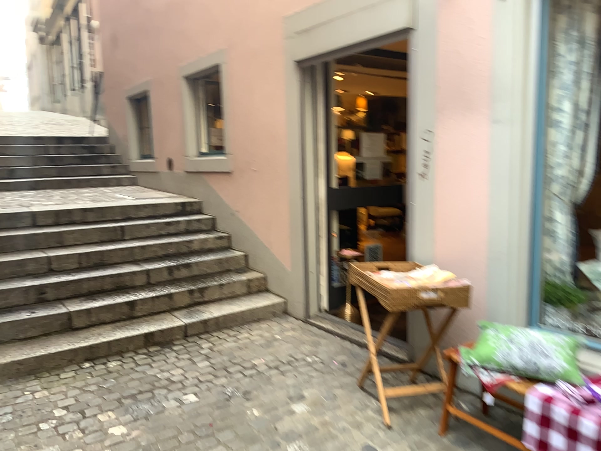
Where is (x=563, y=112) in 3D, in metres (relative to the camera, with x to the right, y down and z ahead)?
(1.45, -0.61, 2.70)

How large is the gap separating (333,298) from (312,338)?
0.47 metres

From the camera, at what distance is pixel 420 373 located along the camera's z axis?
3.22 metres

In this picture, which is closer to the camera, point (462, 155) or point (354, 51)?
point (462, 155)

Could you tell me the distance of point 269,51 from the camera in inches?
174

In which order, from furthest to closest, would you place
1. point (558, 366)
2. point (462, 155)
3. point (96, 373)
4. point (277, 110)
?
1. point (277, 110)
2. point (96, 373)
3. point (462, 155)
4. point (558, 366)

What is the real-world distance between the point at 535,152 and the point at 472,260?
2.27 feet

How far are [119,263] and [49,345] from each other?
4.01ft

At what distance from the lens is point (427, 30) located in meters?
3.03

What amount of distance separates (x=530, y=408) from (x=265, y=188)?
307cm

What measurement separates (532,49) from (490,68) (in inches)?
8.8

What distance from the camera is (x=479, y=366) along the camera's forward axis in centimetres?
233

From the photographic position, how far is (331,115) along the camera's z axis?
414cm

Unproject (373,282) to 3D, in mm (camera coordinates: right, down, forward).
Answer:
(411, 297, 2650)

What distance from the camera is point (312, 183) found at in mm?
4195

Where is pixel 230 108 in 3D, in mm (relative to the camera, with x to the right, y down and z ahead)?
(-647, -1163, 4957)

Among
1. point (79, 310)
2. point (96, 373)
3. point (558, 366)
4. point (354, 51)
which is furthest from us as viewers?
point (79, 310)

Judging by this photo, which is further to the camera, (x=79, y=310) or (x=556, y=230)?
(x=79, y=310)

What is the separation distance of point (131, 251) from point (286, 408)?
2.53 m

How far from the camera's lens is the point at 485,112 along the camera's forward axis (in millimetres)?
2773

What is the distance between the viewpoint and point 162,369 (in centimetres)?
339

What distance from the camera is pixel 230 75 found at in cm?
489
